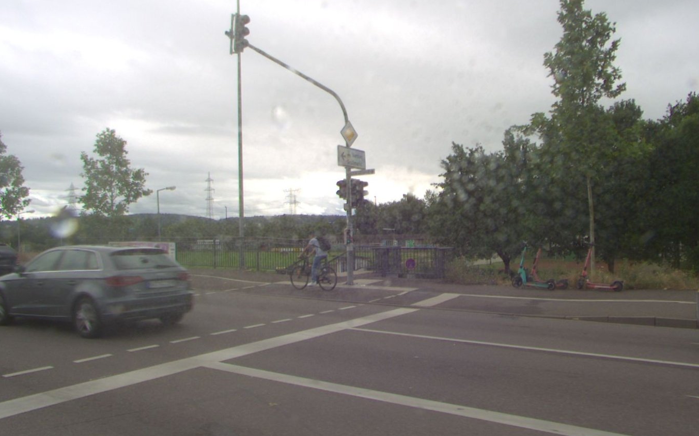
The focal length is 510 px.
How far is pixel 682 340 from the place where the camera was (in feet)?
24.5

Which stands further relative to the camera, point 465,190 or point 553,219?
point 465,190

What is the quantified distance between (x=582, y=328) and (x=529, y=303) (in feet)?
9.77

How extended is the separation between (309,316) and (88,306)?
12.9 ft

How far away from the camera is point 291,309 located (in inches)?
434

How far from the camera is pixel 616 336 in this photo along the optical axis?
790 cm

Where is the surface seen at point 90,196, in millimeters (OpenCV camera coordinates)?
(-12904, -1024, 25966)

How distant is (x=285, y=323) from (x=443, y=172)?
1434 inches

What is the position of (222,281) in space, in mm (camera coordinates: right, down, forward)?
(-4245, 2070, 17154)

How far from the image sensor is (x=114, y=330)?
25.4 ft

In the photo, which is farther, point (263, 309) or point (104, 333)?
point (263, 309)

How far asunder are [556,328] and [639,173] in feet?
100

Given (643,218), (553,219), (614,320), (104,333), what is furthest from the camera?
(553,219)

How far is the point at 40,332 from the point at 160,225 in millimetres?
24450

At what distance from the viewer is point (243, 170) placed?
20.9 meters

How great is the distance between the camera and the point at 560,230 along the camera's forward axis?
38.1 m

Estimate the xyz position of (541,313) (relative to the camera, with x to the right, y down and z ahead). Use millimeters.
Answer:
(3876, 1865, 10027)

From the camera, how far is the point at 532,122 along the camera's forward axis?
16131mm

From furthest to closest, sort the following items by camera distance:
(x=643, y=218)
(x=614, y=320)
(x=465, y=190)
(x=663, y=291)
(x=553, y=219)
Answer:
(x=465, y=190)
(x=553, y=219)
(x=643, y=218)
(x=663, y=291)
(x=614, y=320)

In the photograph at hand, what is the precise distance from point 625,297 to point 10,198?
35.3 metres

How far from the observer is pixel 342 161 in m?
15.5

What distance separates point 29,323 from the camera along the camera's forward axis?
370 inches

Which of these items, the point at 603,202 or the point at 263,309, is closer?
the point at 263,309
